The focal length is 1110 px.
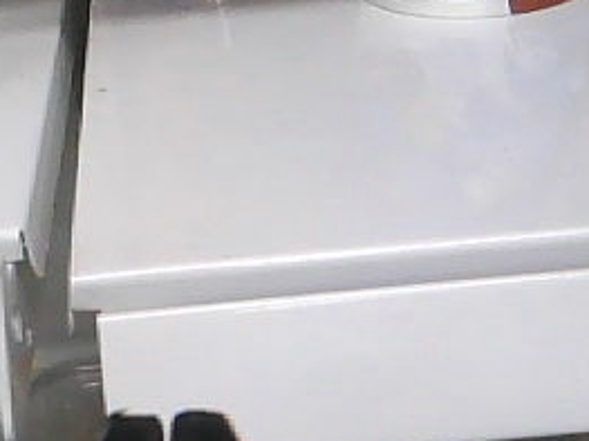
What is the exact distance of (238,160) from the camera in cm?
24.0

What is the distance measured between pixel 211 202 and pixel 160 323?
1.50 inches

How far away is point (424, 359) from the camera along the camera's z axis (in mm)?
197

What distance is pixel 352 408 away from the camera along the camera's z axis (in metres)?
0.20

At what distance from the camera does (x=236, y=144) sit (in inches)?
9.75

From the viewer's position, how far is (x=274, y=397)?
0.638ft

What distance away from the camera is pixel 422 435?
19.9 centimetres

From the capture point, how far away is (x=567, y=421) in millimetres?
202

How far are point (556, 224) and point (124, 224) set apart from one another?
0.08 meters

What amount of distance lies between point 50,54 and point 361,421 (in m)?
0.17

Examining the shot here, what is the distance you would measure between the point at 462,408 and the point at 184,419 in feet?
0.31

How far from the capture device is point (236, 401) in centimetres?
19.4

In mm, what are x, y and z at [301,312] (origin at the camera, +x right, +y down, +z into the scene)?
(1, 16, 193)

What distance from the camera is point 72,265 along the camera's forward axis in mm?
198

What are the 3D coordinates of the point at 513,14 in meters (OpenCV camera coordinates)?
(0.061, -0.059, 0.325)

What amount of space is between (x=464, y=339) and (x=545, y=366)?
0.01 meters

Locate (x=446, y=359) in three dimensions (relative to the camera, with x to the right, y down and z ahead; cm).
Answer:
(2.6, 2.4, 19.8)
